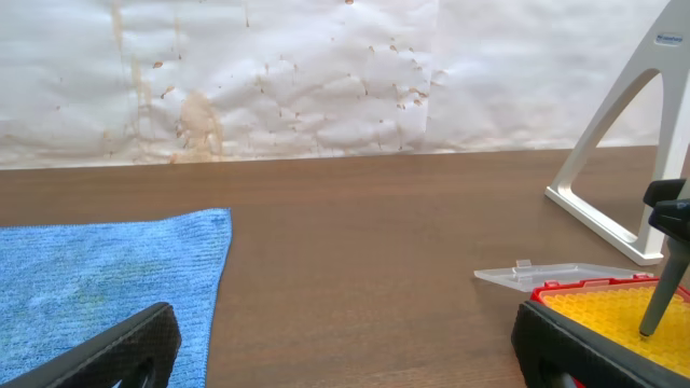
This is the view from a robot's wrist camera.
### Is the target, the blue cloth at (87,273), left or right of where the fingers are?
(A) left
(B) right
(A) left

### Robot, how far forward along the gripper's pointing direction is the blue cloth from your fingertips?
(A) 41.7 centimetres
(B) 19.0 centimetres
(B) 19.0 centimetres

